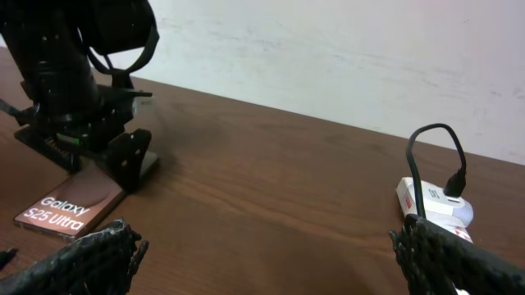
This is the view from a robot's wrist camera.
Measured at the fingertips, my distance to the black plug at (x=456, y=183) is 314 mm.
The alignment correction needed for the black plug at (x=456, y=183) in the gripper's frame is 229 mm to the right and 96 mm down.
